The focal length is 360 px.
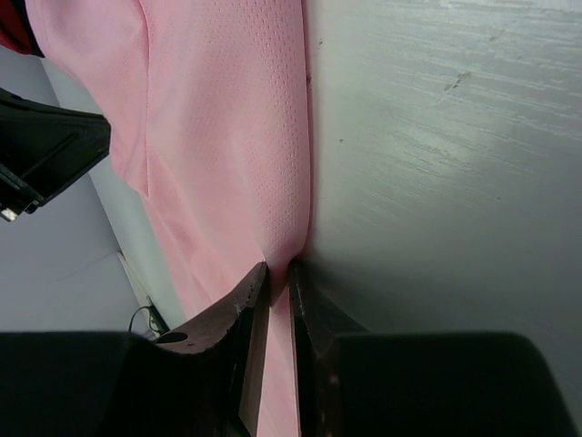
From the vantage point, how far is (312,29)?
0.301ft

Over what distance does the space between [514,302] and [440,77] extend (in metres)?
0.05

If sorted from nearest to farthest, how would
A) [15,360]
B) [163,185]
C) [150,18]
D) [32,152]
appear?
1. [15,360]
2. [150,18]
3. [163,185]
4. [32,152]

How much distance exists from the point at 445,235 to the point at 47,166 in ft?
0.92

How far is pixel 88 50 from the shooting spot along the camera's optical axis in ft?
0.64

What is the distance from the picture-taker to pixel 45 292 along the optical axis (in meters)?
0.78

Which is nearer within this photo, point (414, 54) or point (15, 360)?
point (15, 360)

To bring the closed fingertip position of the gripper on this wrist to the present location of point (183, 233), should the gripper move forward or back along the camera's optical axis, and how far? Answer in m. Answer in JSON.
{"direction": "forward", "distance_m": 0.071}

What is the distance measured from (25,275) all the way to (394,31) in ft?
2.91

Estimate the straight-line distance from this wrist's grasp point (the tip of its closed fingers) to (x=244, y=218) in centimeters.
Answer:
2.6

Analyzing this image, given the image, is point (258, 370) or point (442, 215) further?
point (258, 370)

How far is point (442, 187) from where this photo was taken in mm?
82

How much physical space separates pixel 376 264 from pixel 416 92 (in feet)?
0.17

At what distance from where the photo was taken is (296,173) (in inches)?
4.53

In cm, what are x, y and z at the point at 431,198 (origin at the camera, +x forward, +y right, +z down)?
(8.5, 3.3, -0.5)

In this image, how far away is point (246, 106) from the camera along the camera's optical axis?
11.7 centimetres

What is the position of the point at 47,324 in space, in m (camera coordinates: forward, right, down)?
(0.818, -0.564, 0.238)

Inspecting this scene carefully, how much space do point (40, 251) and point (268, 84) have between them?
0.81 m

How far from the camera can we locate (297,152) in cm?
11.1

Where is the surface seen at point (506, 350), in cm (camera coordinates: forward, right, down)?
(3.3, 2.0, 1.2)

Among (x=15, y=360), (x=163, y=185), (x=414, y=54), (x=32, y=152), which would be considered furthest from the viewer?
(x=32, y=152)

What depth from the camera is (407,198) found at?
0.09 m

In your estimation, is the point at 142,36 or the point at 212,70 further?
the point at 142,36

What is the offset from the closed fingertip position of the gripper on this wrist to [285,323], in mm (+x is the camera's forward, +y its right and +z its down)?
(14, 2, 27)

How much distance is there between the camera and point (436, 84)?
0.07 meters

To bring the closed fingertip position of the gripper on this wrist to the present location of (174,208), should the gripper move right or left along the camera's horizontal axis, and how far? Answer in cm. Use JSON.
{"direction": "left", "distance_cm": 6.4}
